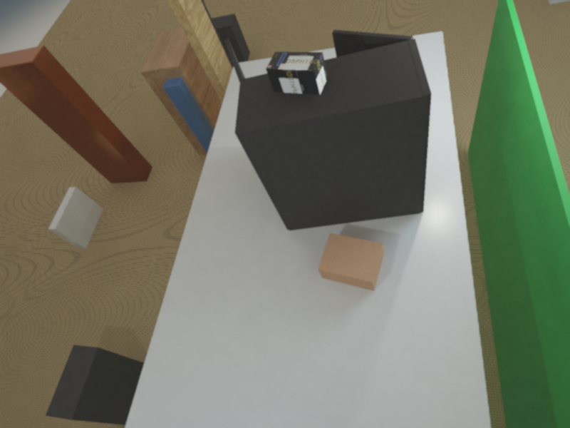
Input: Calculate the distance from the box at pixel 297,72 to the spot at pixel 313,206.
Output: about 0.47 m
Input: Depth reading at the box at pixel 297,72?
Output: about 0.93 m
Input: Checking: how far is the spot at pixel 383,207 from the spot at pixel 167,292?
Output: about 0.84 m
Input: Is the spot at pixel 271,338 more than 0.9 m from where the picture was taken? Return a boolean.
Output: true
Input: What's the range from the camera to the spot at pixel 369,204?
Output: about 1.25 m
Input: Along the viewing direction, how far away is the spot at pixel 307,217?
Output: about 1.32 m
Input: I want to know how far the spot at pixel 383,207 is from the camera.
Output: about 1.26 m
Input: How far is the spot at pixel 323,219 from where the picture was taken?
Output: about 1.33 m
